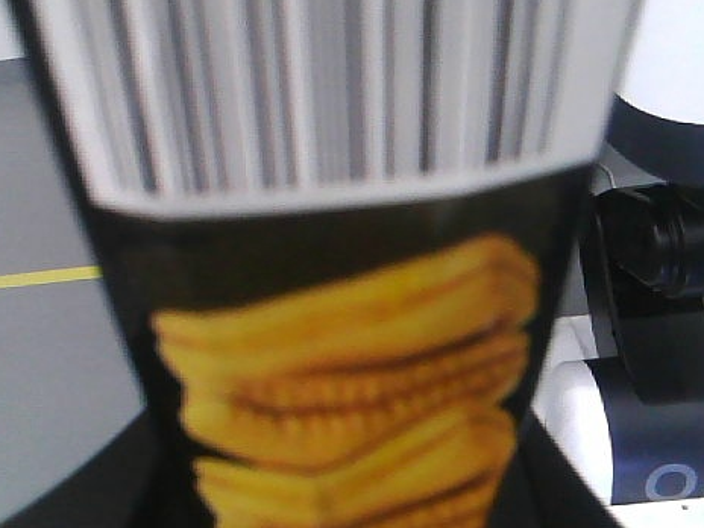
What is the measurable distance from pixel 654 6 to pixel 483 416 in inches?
21.87

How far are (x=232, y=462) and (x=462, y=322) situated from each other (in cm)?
2.4

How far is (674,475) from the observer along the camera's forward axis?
0.884m

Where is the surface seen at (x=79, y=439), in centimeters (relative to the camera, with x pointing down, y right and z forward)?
(34.4, -53.5, 149.2)

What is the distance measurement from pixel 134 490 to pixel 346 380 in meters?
0.031

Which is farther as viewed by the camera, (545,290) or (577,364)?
(577,364)

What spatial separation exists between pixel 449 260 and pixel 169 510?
4.8 centimetres

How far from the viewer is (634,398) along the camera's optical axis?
887 mm

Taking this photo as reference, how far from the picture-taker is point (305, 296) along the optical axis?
0.060 m

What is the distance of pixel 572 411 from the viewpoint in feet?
2.942

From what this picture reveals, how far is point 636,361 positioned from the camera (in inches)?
35.95

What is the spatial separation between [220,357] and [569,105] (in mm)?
35

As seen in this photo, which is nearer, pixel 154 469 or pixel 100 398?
pixel 154 469

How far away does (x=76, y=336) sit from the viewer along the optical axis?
175.1 centimetres

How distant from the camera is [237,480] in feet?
0.228

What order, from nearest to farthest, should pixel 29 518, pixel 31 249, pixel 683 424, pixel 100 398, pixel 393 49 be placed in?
pixel 393 49 < pixel 29 518 < pixel 683 424 < pixel 100 398 < pixel 31 249

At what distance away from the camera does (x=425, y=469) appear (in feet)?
0.225

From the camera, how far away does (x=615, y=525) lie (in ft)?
0.270

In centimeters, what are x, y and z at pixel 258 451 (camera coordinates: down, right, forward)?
(1.6, -0.8, 6.6)

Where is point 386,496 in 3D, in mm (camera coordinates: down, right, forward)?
(21, 3, 69)

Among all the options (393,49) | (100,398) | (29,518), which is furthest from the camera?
(100,398)

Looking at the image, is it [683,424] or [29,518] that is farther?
[683,424]
